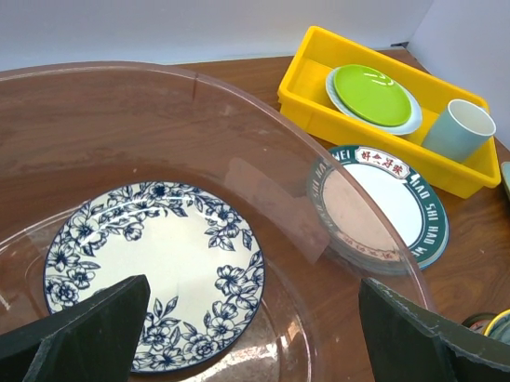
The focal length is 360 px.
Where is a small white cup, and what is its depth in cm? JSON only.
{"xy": [459, 130], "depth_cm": 53.6}
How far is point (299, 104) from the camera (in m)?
0.538
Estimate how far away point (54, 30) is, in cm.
50.0
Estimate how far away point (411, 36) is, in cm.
90.8
